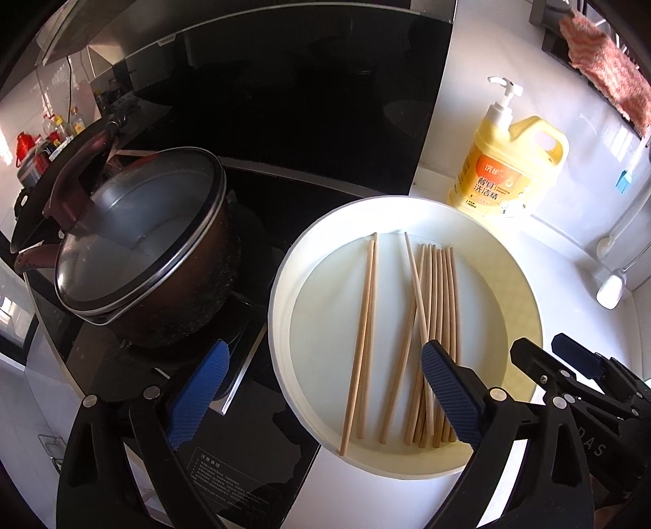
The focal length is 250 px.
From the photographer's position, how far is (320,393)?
21.4 centimetres

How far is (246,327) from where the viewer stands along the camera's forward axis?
22.2 centimetres

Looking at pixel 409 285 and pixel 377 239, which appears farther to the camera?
pixel 377 239

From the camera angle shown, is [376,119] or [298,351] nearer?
[298,351]

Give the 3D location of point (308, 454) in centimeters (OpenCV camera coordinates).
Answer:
(-1.8, 18.3, 20.2)

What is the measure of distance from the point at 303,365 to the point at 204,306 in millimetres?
108

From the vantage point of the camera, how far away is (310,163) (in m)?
0.383

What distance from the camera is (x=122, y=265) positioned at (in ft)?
0.749

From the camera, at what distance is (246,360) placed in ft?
0.820

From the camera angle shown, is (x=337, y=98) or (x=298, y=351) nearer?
(x=298, y=351)

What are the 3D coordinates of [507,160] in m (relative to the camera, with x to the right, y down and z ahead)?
(0.230, -0.142, 0.230)

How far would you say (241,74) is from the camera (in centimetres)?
27.3

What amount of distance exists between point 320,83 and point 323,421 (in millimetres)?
389

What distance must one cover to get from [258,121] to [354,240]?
0.254m

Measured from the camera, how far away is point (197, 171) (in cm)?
20.4

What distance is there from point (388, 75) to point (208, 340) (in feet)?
1.156

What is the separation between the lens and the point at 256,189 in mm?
393

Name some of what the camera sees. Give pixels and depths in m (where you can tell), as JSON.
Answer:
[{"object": "white basin", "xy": [281, 326]}, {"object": "black cooktop", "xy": [252, 448], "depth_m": 0.202}, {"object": "yellow detergent bottle", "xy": [505, 171], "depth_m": 0.244}, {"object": "dark pot", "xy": [171, 285], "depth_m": 0.142}, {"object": "chopsticks", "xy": [438, 326], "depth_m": 0.247}]
